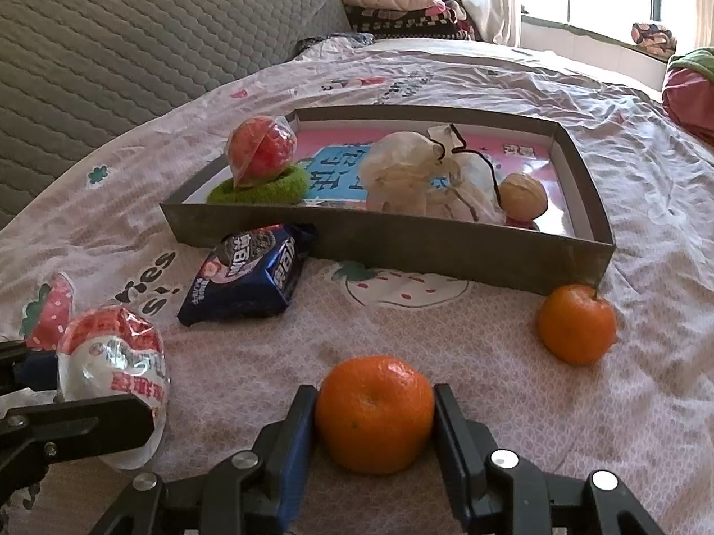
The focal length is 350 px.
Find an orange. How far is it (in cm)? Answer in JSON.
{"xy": [374, 413], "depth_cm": 9.8}
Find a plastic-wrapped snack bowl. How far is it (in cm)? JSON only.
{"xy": [116, 362], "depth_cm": 9.7}
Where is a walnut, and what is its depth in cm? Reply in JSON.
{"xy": [523, 194], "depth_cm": 19.1}
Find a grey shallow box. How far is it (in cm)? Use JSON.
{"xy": [436, 245], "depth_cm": 17.5}
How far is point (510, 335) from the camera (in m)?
0.15
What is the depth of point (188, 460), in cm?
11.7
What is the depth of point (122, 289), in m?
0.20
